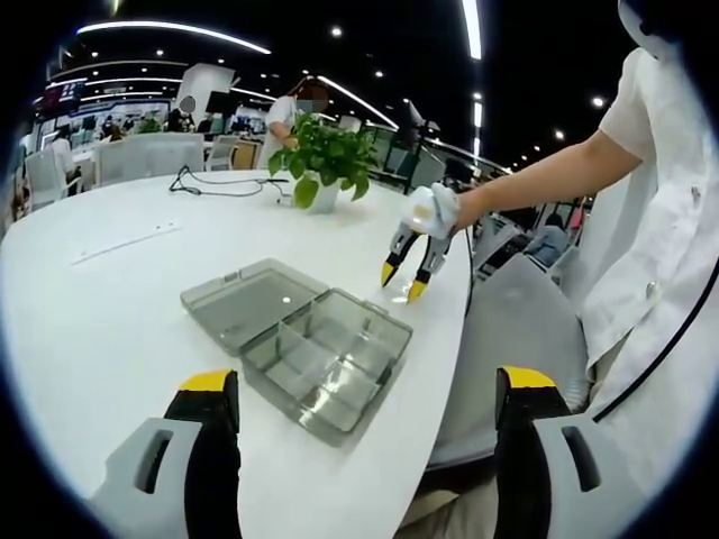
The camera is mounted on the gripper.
The distance between the lens and the spot at [390, 447] is 17.5 cm.
Relative to the camera, the spot at [417, 133] sits at a depth of 196.8 cm.
The spot at [253, 382] sits 18.9 cm from the camera.
In the real scene, the spot at [245, 362] and the spot at [290, 274] are separated by 17.8 cm, point to point.
Between the spot at [373, 284] and the spot at [290, 274], the greater distance from the camera belongs to the spot at [373, 284].
Looking through the camera, the spot at [489, 341] is about 32.8 cm away.
The spot at [245, 362] appears at a camera distance of 16.9 cm.
